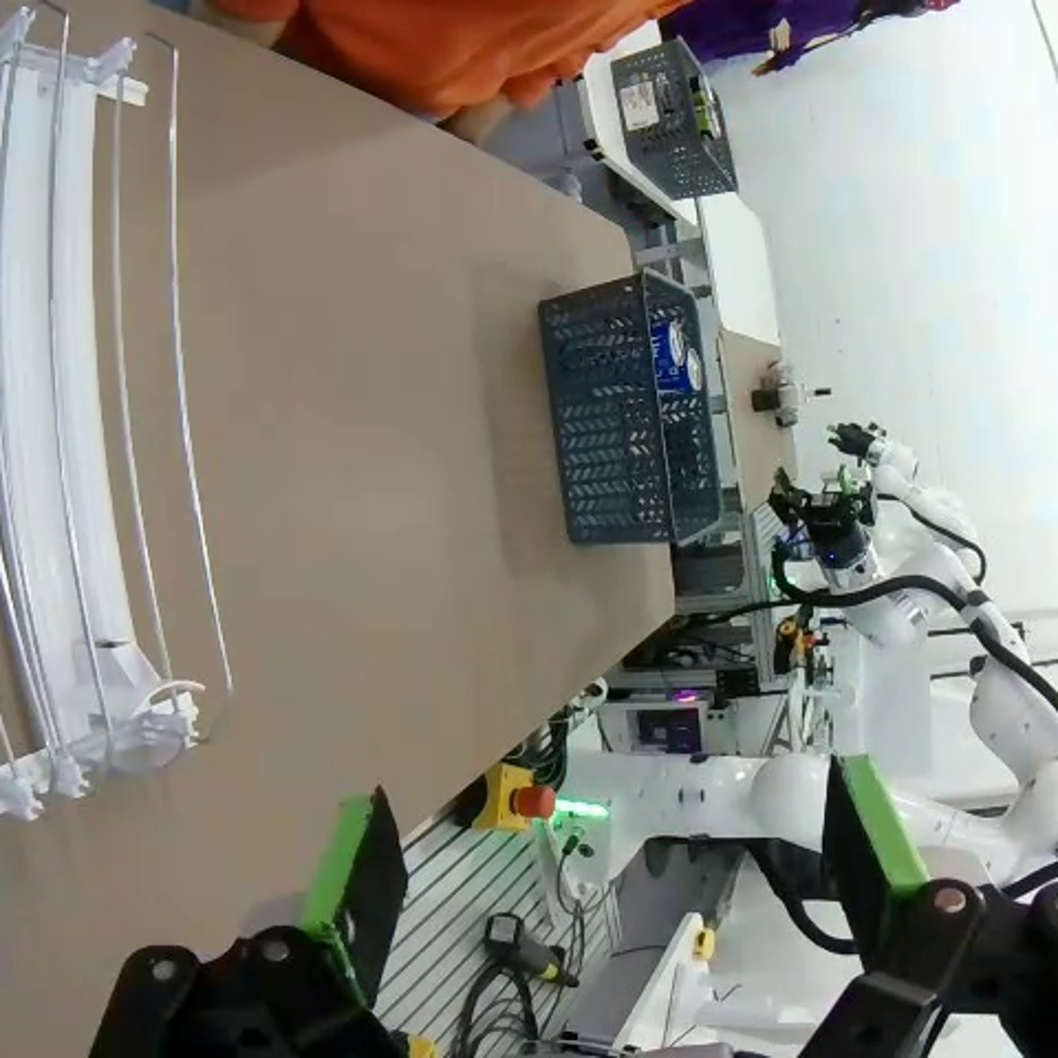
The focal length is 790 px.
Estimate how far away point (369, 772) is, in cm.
54.7
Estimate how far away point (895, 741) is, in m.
2.543
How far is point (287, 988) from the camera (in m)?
0.090
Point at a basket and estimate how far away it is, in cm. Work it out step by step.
Location: (638, 468)
Endpoints: (613, 280), (647, 540)
Size in the image = √((647 − 613)² + (540 − 280)²) = 262 px
Real size ≈ 28.5 cm
Distance = focal length × real size / size in the image = 790 × 28.5 / 262 = 85.9 cm
